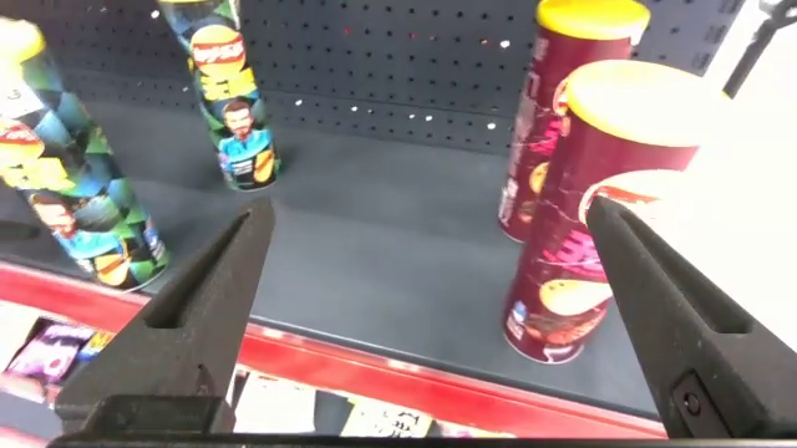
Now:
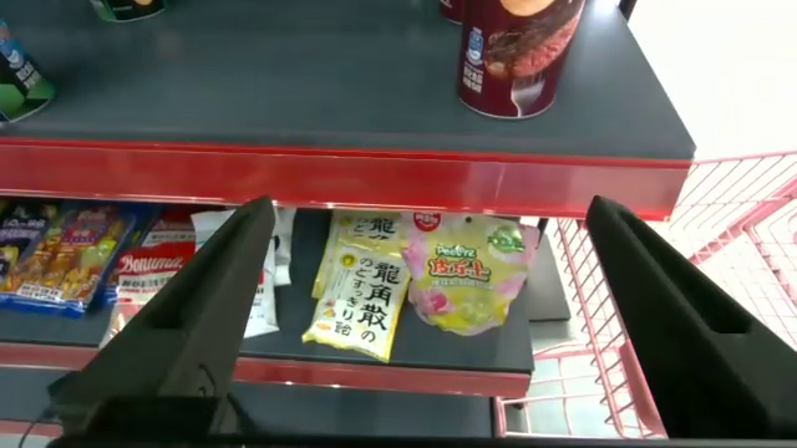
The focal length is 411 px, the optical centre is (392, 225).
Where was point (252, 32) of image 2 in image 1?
[345, 217]
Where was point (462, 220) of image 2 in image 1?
hidden
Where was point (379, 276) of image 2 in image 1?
hidden
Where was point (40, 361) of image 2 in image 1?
hidden
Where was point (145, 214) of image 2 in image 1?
hidden
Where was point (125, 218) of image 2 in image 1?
hidden
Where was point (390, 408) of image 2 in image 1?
out of view
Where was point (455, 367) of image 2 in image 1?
out of view
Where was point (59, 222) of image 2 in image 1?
hidden
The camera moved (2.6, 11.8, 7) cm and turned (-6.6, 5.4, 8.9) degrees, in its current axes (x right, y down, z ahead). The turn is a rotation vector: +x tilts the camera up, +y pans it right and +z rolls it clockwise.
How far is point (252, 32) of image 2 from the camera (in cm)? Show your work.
In image 1: (345, 217)
Lens distortion: small
Without the rotation = (345, 217) rotated by (6.6, -5.4, -8.9) degrees = (300, 180)
Parallax in y = 180 - 32 = 148 px
Pixels from centre = 180 - 225 = -45 px
Depth = (focal length × move down - pixels from centre × move ahead) / parallax = (411 × 11.8 - (-45) × 7) / 148 = (4849.8 - (-315)) / 148 = 5164.8 / 148 = 34.9 cm
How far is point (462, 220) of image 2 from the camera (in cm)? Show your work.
In image 1: hidden, so can't triangulate
Depth by eye ≈ 50.1 cm
